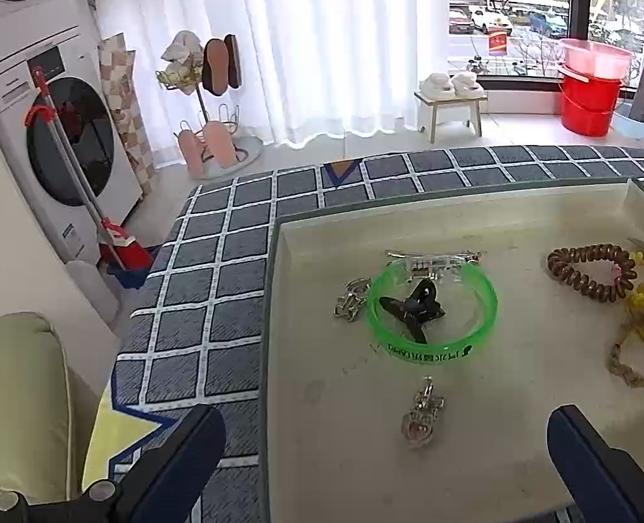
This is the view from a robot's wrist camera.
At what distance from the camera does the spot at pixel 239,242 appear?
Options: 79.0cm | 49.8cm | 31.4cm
31.4cm
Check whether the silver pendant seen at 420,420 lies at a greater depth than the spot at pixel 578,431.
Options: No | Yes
Yes
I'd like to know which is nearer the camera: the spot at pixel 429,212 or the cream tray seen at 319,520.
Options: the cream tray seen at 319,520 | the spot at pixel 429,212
the cream tray seen at 319,520
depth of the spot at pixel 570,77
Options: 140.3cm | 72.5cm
140.3cm
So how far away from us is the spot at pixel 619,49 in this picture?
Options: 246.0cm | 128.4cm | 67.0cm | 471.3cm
128.4cm
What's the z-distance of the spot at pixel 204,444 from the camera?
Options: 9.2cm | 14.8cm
9.2cm
